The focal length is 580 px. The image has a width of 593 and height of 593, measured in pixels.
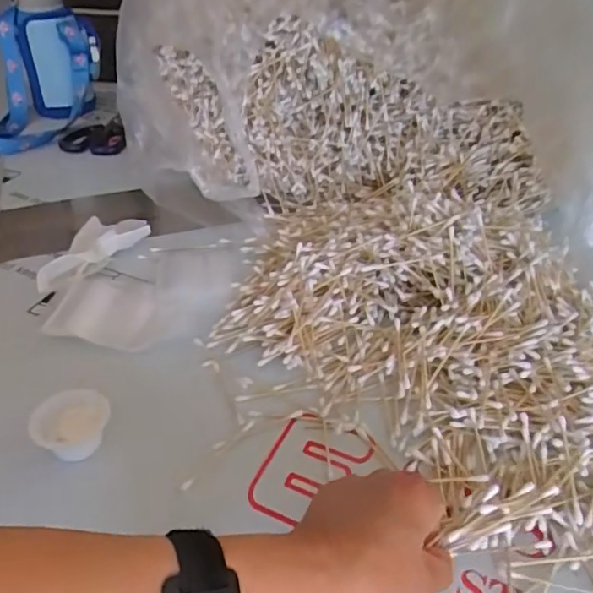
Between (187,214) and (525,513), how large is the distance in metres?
0.466

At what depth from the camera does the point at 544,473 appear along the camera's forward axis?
15.88 inches

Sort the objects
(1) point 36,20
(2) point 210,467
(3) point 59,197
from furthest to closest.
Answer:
(1) point 36,20 → (3) point 59,197 → (2) point 210,467

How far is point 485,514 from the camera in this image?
359 mm

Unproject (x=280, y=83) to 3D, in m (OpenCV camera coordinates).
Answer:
(-0.018, -0.236, 0.642)

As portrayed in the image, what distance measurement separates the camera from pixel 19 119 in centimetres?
91.5

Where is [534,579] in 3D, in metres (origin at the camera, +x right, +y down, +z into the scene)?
(0.145, 0.173, 0.355)

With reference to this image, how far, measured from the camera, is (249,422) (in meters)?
0.445

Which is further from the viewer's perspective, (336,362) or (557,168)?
(557,168)

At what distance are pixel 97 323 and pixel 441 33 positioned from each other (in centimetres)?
48.4

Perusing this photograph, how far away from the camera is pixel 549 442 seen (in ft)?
1.354

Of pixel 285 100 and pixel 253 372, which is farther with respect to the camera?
pixel 285 100

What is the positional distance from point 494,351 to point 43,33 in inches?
30.52

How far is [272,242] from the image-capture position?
0.609 m

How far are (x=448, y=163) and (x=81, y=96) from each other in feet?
1.913

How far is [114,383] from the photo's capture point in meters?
0.473

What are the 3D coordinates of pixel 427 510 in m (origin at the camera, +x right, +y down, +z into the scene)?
(0.073, 0.119, 0.324)

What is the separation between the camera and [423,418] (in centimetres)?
44.1

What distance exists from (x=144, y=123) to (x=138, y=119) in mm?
13

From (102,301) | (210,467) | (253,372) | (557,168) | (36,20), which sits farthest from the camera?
(36,20)

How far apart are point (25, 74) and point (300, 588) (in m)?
0.876

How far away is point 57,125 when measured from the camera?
3.029 ft

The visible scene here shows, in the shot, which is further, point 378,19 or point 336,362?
point 378,19
